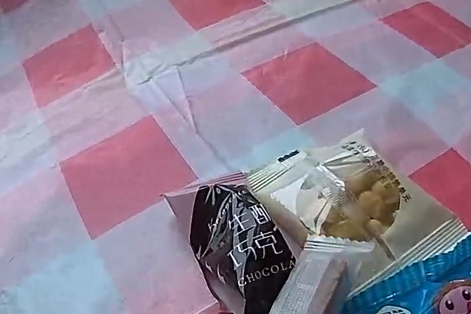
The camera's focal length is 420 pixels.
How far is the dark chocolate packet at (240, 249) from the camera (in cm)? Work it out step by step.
Actual size: about 3.0 cm
Endpoints: (209, 272), (275, 225)
Size in pixels = sqrt((275 - 209)^2 + (272 - 225)^2) = 81 px
Depth = focal length * actual size / size in pixels = 420 * 3.0 / 81 = 15.6 cm
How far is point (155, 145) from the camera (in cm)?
20.2
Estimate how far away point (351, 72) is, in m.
0.23
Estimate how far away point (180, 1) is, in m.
0.27
